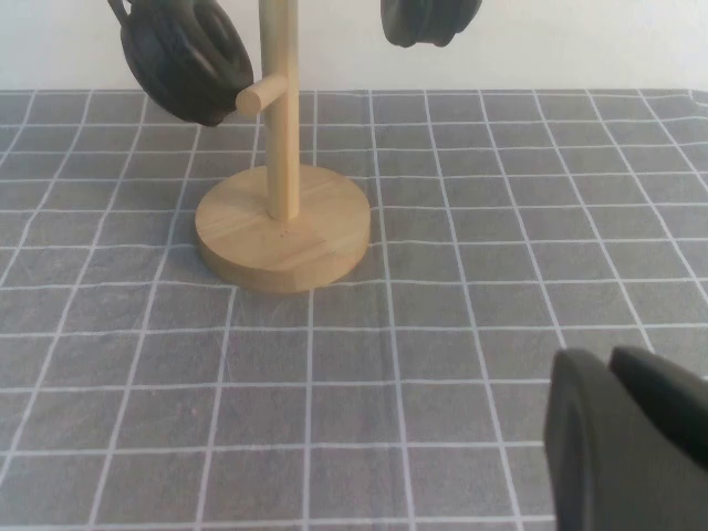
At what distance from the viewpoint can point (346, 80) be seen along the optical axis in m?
0.610

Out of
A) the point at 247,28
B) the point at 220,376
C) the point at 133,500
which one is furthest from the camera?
the point at 247,28

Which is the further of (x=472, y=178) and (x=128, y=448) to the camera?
(x=472, y=178)

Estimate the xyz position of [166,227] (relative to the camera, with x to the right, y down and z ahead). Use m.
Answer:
(-0.125, -0.032, 0.468)

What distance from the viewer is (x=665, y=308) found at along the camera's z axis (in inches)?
16.10

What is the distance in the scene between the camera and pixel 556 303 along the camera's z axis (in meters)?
0.412

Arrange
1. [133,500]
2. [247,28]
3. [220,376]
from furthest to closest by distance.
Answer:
[247,28], [220,376], [133,500]

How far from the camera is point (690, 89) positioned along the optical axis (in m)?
0.618

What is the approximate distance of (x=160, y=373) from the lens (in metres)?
0.371

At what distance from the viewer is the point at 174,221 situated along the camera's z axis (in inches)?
18.58

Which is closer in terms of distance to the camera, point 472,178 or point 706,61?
point 472,178

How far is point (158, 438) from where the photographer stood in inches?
13.36

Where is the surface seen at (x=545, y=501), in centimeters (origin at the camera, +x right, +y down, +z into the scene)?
(9.3, 10.7, 31.4)

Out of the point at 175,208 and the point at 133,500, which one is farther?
the point at 175,208

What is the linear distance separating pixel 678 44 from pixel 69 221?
1.727 ft

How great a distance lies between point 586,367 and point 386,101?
20.80 inches

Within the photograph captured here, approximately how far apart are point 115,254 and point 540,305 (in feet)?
0.906

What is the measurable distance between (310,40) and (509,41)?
6.84 inches

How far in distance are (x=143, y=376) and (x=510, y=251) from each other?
246 millimetres

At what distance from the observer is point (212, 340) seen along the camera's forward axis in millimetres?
389

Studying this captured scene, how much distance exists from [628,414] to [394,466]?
256 mm

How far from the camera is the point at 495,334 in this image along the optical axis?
15.45 inches

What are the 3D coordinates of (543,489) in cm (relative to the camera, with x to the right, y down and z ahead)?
(9.4, 10.3, 31.9)
